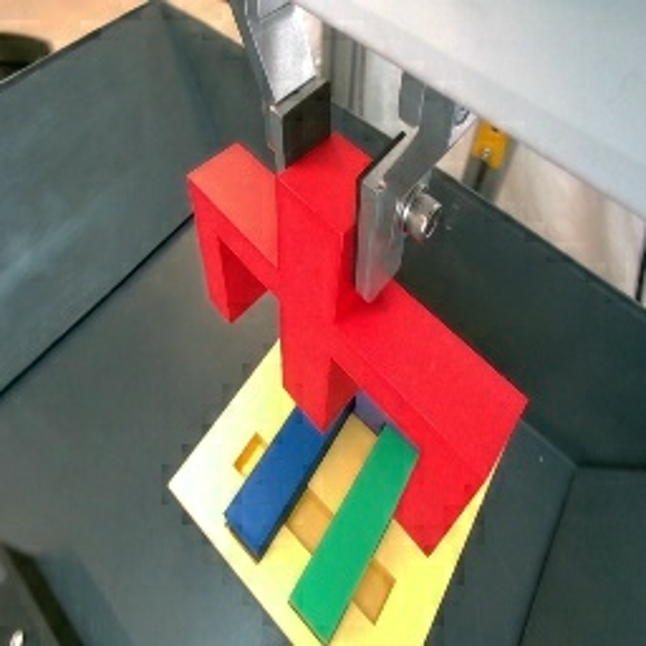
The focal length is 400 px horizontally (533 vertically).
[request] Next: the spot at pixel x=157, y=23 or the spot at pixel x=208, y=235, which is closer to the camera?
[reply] spot at pixel x=208, y=235
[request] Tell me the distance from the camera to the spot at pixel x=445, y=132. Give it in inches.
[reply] 3.9
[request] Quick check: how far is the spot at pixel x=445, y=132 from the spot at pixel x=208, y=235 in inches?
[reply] 5.2
